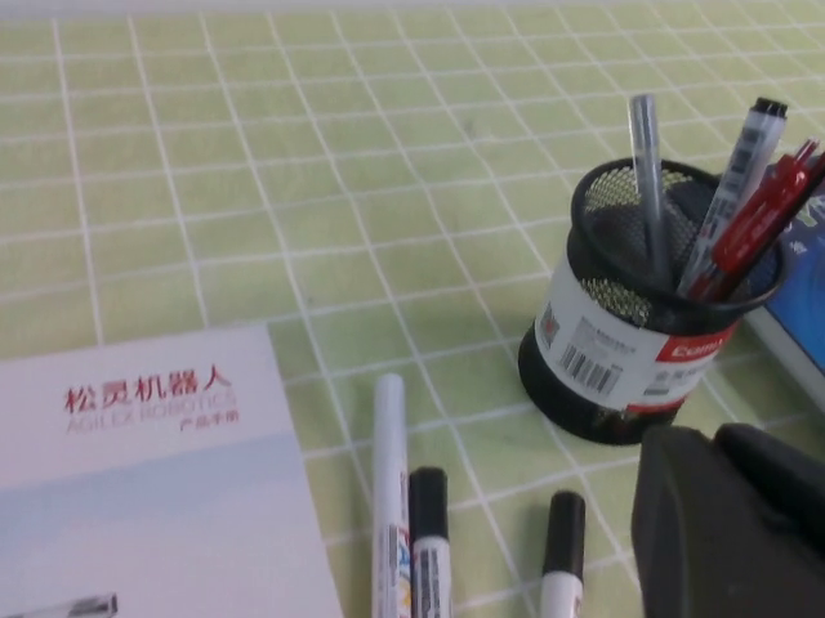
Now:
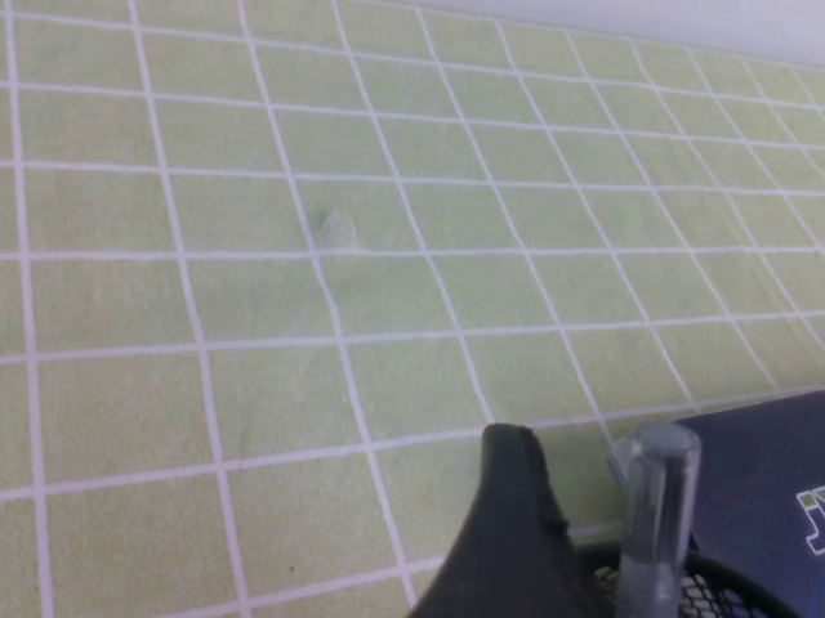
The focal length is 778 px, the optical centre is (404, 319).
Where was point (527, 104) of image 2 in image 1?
[582, 56]
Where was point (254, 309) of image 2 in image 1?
[444, 174]
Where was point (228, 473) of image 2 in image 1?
[451, 240]
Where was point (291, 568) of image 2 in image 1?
[492, 274]
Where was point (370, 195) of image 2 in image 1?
[493, 115]
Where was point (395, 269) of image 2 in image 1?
[516, 149]
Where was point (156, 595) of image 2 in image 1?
[432, 284]
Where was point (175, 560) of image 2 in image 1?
[437, 272]
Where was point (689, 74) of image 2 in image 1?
[694, 22]
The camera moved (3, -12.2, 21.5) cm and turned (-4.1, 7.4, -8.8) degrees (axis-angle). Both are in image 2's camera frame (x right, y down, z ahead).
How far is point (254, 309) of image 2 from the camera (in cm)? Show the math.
Same point in image 1: (444, 174)
Lens distortion: small
With the camera's turn undone = (444, 174) rotated by (4.1, -7.4, 8.8) degrees = (370, 116)
Disparity in y = 116 - 309 = -193 px
Pixels from centre = 116 - 319 = -203 px
Depth = (focal length * move down - pixels from centre * move ahead) / disparity = (778 * (-12.2) - (-203) * 21.5) / (-193) = (-9491.6 - (-4364.5)) / (-193) = -5127.1 / (-193) = 26.6 cm
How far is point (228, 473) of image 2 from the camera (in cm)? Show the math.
Same point in image 1: (451, 240)
Lens distortion: small
With the camera's turn undone = (451, 240) rotated by (4.1, -7.4, 8.8) degrees = (367, 184)
Disparity in y = 184 - 473 = -289 px
Pixels from centre = 184 - 319 = -135 px
Depth = (focal length * move down - pixels from centre * move ahead) / disparity = (778 * (-12.2) - (-135) * 21.5) / (-289) = (-9491.6 - (-2902.5)) / (-289) = -6589.1 / (-289) = 22.8 cm
